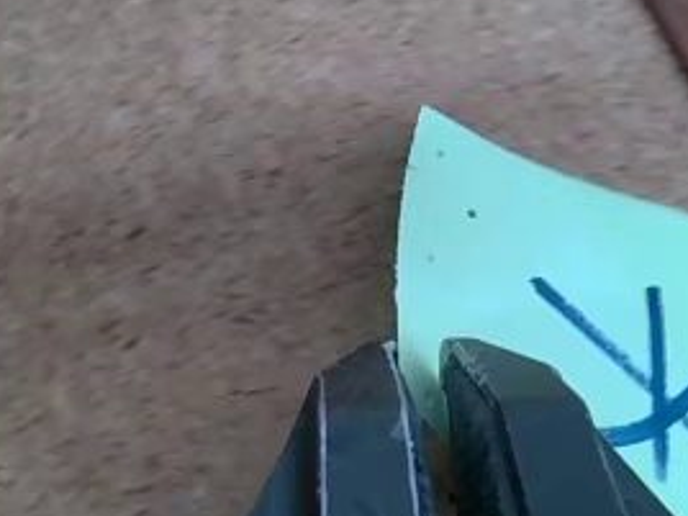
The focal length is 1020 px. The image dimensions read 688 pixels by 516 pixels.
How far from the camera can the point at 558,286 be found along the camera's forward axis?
0.127 metres

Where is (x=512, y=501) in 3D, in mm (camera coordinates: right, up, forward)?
(12, -17, 71)

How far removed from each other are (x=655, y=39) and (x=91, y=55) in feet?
0.295

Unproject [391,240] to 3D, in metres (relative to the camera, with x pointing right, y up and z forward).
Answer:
(0.006, 0.002, 0.131)

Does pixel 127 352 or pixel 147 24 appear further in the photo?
pixel 147 24

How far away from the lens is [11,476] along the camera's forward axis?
0.102 m

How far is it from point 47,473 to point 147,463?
11 mm

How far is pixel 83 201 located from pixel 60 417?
0.028 meters

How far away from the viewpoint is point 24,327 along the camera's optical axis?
0.111 metres

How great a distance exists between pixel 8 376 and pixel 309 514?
51 millimetres

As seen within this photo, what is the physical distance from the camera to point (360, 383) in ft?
0.285

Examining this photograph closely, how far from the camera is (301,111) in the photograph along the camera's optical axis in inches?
5.40

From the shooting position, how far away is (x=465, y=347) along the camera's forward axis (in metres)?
0.099

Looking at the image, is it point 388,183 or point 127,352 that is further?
point 388,183

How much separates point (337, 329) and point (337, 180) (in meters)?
0.022

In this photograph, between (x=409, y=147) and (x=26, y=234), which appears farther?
(x=409, y=147)

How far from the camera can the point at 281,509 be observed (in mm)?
71

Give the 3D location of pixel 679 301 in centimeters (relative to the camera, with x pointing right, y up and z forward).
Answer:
(4.5, -0.6, 13.8)

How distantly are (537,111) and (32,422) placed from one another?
85 mm

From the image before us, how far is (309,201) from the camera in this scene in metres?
0.130

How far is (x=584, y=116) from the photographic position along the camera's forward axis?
152 millimetres
